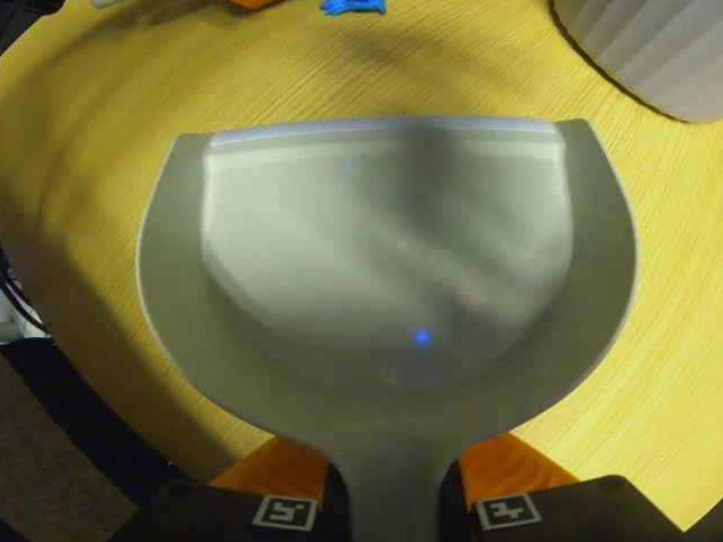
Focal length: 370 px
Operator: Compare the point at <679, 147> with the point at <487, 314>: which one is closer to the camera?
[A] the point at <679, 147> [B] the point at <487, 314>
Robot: B
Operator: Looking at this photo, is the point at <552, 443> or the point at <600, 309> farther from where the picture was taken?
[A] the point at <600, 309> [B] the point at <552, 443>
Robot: B
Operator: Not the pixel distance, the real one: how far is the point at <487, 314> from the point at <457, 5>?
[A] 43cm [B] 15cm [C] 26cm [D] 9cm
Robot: C
